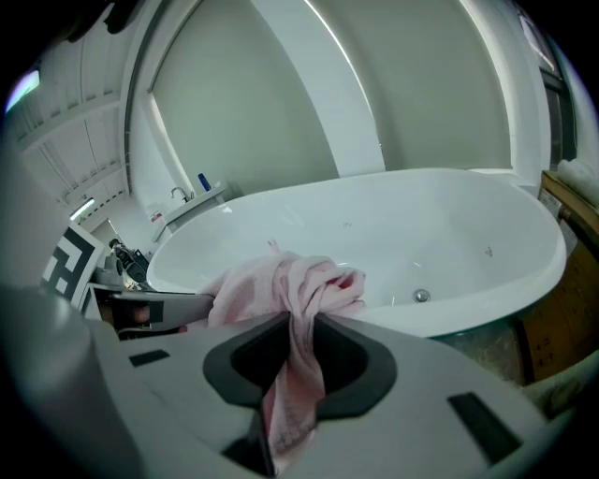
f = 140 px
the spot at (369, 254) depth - 25.7 inches
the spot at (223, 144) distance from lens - 34.6 inches
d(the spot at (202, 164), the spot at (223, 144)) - 15.5 inches
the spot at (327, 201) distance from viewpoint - 25.8 inches
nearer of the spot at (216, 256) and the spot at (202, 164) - The spot at (216, 256)
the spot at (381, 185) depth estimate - 20.4 inches
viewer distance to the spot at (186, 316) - 4.0 inches
